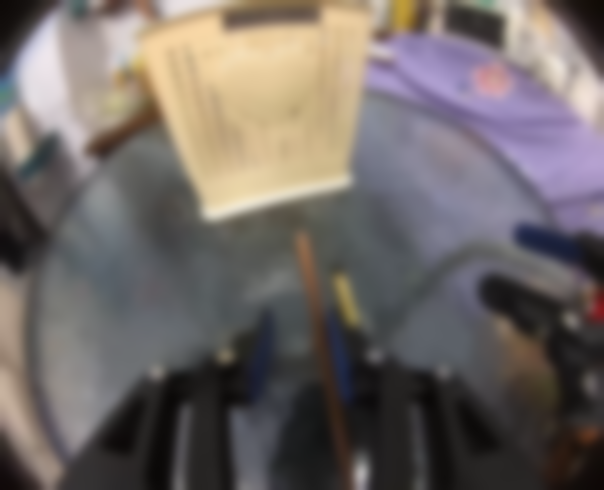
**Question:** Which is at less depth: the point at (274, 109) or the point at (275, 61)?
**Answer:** The point at (275, 61).

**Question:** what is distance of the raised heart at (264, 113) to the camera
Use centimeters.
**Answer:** 12.1 centimetres.

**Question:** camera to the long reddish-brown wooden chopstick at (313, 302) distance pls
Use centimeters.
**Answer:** 13.6 centimetres.

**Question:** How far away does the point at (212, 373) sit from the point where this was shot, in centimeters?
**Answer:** 6.9 centimetres.

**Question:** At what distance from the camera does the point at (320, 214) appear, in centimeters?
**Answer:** 17.9 centimetres.

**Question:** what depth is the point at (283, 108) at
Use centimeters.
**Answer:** 12.3 centimetres.

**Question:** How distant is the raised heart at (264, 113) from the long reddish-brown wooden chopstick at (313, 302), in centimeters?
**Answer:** 11.9 centimetres.

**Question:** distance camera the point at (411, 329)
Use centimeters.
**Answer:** 12.3 centimetres.

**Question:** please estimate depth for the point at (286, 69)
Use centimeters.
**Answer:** 10.1 centimetres.

